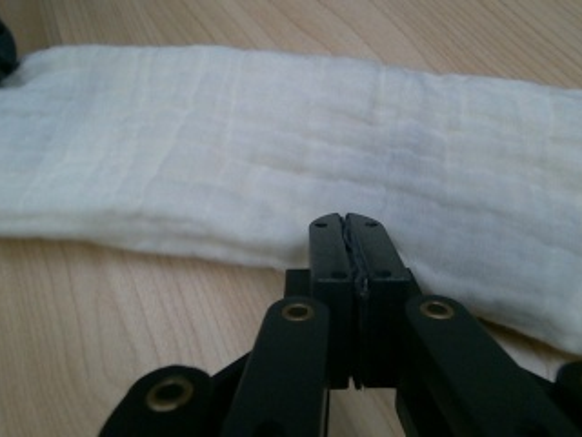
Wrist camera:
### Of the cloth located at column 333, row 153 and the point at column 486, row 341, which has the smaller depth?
The point at column 486, row 341.

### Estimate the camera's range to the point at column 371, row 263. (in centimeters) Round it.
8 cm.

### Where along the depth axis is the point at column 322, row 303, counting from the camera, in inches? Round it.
3 in.

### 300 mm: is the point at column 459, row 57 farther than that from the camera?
No.

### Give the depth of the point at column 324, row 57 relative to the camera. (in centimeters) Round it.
14 cm.

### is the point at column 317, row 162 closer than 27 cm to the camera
Yes.

